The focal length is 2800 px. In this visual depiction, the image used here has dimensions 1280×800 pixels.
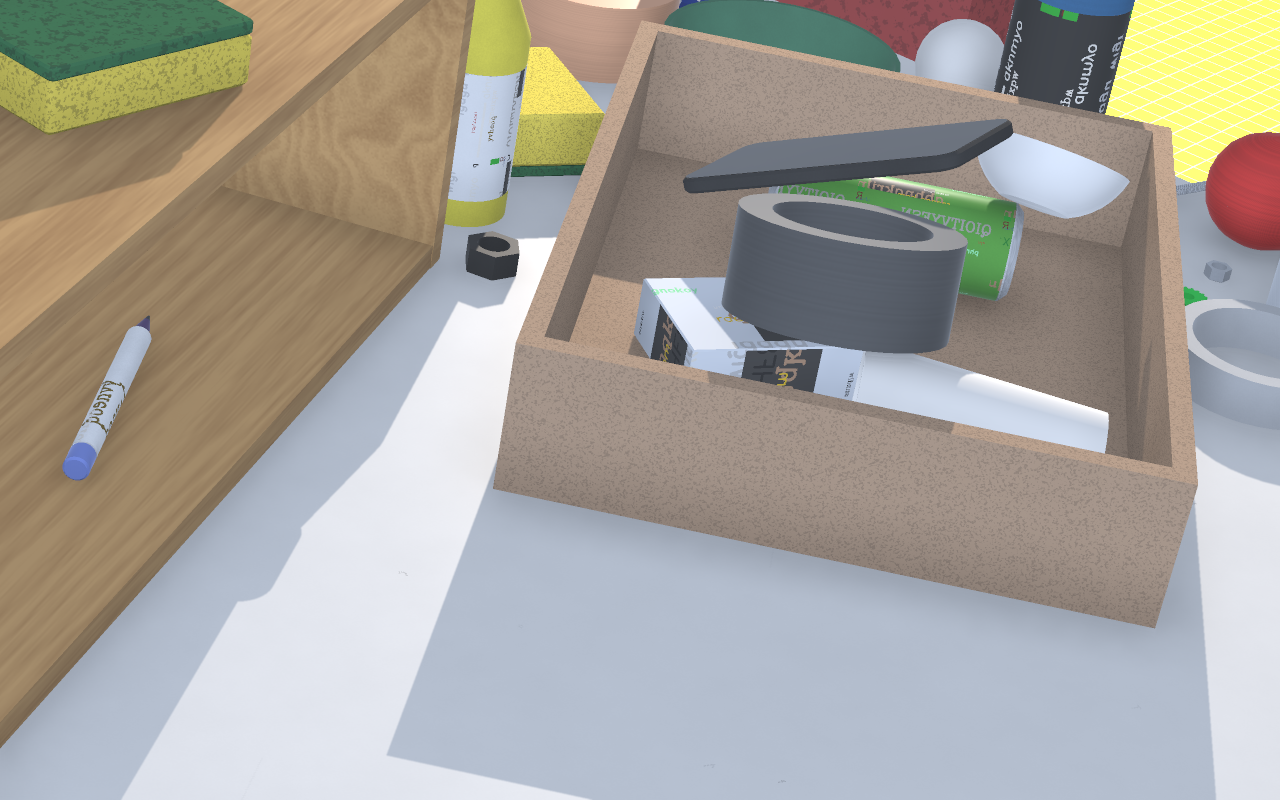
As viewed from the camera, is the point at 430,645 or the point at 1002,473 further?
the point at 1002,473

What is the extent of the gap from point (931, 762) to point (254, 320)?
0.404 metres

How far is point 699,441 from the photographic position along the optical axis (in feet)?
4.017

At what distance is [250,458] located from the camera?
122.9 centimetres

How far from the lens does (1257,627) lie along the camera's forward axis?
4.106 ft

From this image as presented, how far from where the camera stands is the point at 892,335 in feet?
4.136

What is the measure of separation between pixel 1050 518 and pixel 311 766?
1.161 ft

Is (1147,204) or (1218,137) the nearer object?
(1147,204)

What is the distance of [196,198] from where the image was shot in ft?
3.523

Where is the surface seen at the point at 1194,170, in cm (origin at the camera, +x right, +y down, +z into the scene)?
(67.4, -27.9, 340.3)

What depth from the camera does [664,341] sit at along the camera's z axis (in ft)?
4.438

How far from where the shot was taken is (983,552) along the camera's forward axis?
4.038ft

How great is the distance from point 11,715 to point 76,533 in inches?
4.83

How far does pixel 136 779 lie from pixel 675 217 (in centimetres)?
57.7

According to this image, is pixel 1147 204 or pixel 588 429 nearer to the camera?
pixel 588 429

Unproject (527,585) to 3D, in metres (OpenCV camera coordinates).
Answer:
(-0.048, 0.079, 1.187)

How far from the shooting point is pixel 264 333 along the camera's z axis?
131.3 cm
